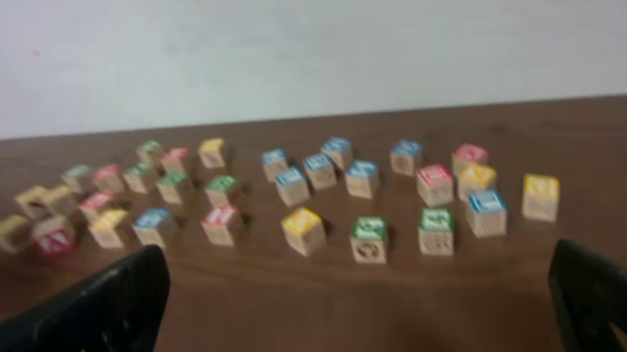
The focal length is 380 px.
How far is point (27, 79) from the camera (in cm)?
71.0
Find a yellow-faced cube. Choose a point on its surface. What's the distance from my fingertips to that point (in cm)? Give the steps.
Where the fingertips would meet: at (352, 279), depth ≈ 9.5 cm
Yellow-faced cube: at (540, 185), depth ≈ 37.2 cm
Ahead = object depth − fingertip depth = 37.2 − 9.5 = 27.7 cm
Right of the fingertips ≈ 18.6 cm
Down from the fingertips ≈ 0.9 cm
Total distance = √(ahead² + right² + down²) = √(27.7² + 18.6² + 0.9²) = 33.4 cm
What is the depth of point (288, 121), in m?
0.662
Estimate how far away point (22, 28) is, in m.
0.657
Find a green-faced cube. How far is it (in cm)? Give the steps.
Pixel: (434, 222)
Edges: (436, 209), (436, 254)
Size in the image = 254 − 209 = 45 px
Actual size ≈ 4.3 cm
Depth = focal length × actual size ÷ size in the image = 380 × 4.3 ÷ 45 = 36.3 cm
